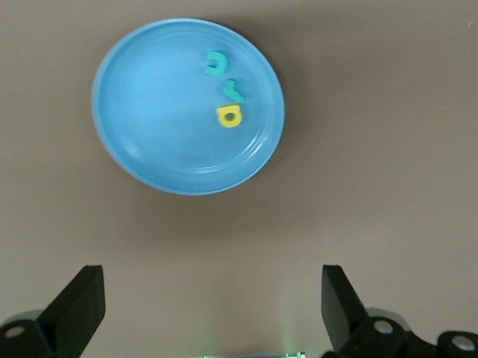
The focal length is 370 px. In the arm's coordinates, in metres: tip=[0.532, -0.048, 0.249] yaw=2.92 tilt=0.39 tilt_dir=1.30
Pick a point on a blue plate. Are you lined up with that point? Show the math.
Blue plate: at (159, 111)
Going straight down, the gripper lands at: (231, 82)
Gap right in the image ≈ -0.079 m
Gap up in the image ≈ -0.033 m
Image right, in the arm's axes = (cos(yaw), sin(yaw)) = (cos(2.92), sin(2.92)) = (-0.976, 0.220)
Image up, in the arm's axes = (-sin(yaw), cos(yaw)) = (-0.220, -0.976)
Move = gap right * image right + gap up * image up = -0.079 * (-0.976, 0.220) + (-0.033) * (-0.220, -0.976) = (0.084, 0.015) m
New position = tip + move = (0.532, -0.048) + (0.084, 0.015) = (0.616, -0.033) m
Length of the move = sqrt(0.084^2 + 0.015^2) = 0.085 m
Lined up (within 0.02 m)? 0.085 >= 0.02, so no
